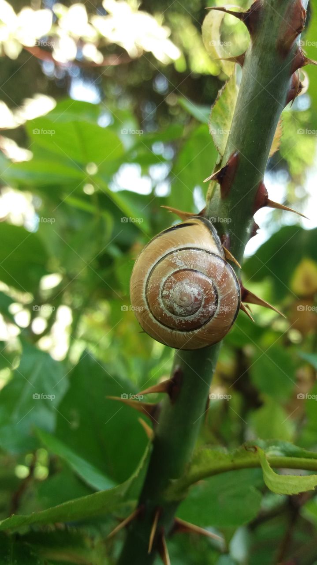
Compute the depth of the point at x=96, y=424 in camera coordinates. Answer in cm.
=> 14.6
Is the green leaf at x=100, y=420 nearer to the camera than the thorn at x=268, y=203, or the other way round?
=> thorn
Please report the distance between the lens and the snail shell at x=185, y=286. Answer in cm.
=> 10.8
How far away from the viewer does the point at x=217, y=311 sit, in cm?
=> 10.7
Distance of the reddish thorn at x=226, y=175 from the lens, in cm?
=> 10.0
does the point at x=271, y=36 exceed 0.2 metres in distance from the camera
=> No.
